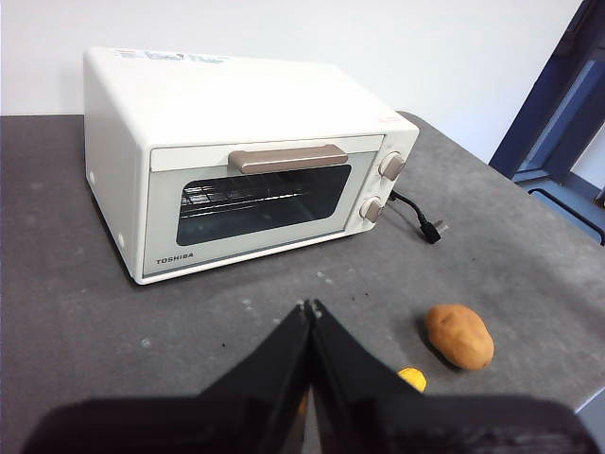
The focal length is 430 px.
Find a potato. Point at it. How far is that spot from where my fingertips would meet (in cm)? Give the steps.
Where the fingertips would meet: at (313, 330), depth ≈ 12.3 cm
Potato: at (458, 333), depth ≈ 51.3 cm
Forward = object depth - fingertip depth = 51.3 - 12.3 = 39.0 cm
Right of the fingertips ≈ 17.7 cm
Down from the fingertips ≈ 9.6 cm
Straight-line distance = sqrt(forward^2 + right^2 + down^2) = sqrt(39.0^2 + 17.7^2 + 9.6^2) = 43.9 cm
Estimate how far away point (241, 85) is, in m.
0.519
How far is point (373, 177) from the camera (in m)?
0.594
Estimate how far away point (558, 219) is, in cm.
96.8
